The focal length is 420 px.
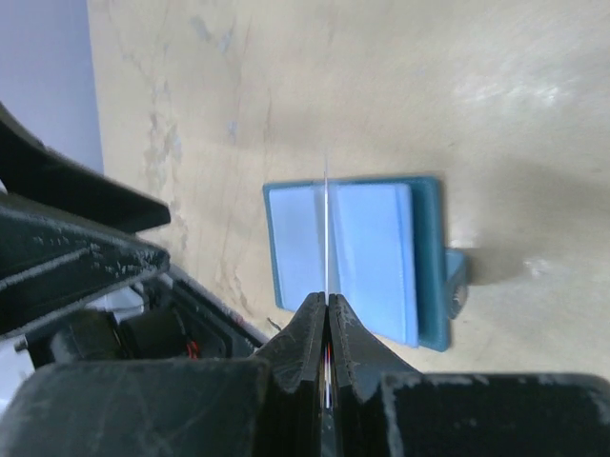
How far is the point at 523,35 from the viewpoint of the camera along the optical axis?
0.178 metres

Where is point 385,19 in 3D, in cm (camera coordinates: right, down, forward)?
(4.5, -11.7, 23.0)

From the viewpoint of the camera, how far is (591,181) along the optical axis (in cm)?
16.8

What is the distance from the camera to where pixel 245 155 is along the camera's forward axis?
354 mm

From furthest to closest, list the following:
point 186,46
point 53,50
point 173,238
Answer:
point 53,50
point 173,238
point 186,46

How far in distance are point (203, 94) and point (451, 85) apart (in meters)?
0.249

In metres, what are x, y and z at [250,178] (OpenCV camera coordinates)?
(-0.046, -0.042, 0.356)

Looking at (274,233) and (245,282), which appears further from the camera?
(245,282)

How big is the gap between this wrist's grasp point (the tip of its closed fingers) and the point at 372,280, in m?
0.115

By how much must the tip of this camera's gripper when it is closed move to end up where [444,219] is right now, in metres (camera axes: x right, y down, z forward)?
(0.069, -0.033, 0.077)

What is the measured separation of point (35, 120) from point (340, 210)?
51.9 cm

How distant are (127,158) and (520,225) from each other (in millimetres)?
497

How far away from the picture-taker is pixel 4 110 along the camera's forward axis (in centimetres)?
24.1

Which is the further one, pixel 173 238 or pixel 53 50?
pixel 53 50

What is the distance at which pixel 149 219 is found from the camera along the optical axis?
0.267m

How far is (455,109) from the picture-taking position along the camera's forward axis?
0.684 ft

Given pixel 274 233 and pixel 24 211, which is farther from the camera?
pixel 274 233

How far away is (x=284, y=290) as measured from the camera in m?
0.335

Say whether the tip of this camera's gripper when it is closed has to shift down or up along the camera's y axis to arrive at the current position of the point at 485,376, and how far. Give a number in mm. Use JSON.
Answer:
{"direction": "up", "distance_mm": 16}

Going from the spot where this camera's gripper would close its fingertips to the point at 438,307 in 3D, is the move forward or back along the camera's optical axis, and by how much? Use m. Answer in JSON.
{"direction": "forward", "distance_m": 0.084}

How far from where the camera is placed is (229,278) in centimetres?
41.5

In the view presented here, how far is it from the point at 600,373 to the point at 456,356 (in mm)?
75

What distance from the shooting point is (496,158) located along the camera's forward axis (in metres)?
0.197

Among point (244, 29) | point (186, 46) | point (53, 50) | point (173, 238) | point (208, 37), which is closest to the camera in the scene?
point (244, 29)

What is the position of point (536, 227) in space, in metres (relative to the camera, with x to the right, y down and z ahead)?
(0.110, -0.001, 0.189)

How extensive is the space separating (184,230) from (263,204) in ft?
0.514

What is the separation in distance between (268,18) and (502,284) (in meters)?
0.241
